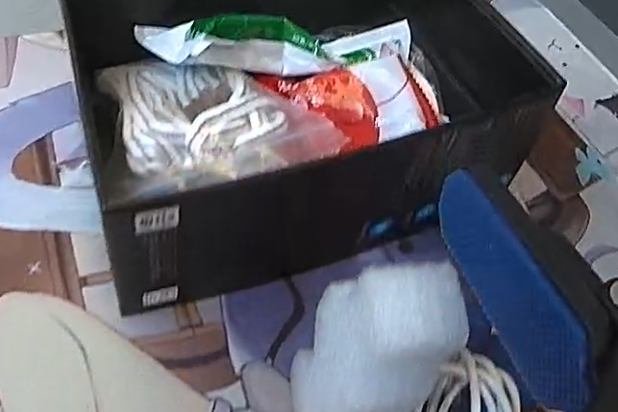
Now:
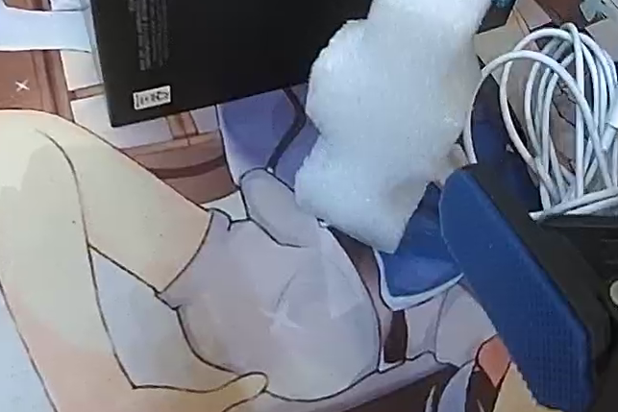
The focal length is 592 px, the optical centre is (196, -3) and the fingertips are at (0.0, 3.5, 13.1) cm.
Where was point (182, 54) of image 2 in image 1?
[189, 271]
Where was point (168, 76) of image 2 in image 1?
[176, 282]
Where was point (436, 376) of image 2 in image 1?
out of view
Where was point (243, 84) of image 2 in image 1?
[245, 281]
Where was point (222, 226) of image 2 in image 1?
out of view
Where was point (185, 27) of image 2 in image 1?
[192, 249]
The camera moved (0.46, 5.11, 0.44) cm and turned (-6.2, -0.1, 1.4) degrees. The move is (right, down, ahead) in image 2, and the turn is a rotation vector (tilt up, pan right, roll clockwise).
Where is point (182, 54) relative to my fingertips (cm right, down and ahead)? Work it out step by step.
Match in image 1: (189, 271)
Lens distortion: too large to triangulate
Depth by eye ≈ 18.4 cm
Right of the camera = (x - centre x) · depth / focal length = (182 - 196) · 18.4 / 592 = -0.4 cm
Down from the camera = (y - centre y) · depth / focal length = (54 - (-3)) · 18.4 / 592 = 1.8 cm
From the fingertips = (right, down, depth) - fingertips = (-0.4, 1.8, 18.4) - (0.0, 3.5, 13.1) = (-0.4, -1.7, 5.3) cm
Is that point where the fingertips would close? no
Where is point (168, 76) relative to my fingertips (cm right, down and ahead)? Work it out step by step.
Match in image 1: (176, 282)
Lens distortion: too large to triangulate
Depth by eye ≈ 19.0 cm
Right of the camera = (x - centre x) · depth / focal length = (168 - 196) · 19.0 / 592 = -0.9 cm
Down from the camera = (y - centre y) · depth / focal length = (76 - (-3)) · 19.0 / 592 = 2.5 cm
From the fingertips = (right, down, depth) - fingertips = (-0.9, 2.5, 19.0) - (0.0, 3.5, 13.1) = (-0.9, -1.0, 5.9) cm
Is that point where the fingertips would close? no
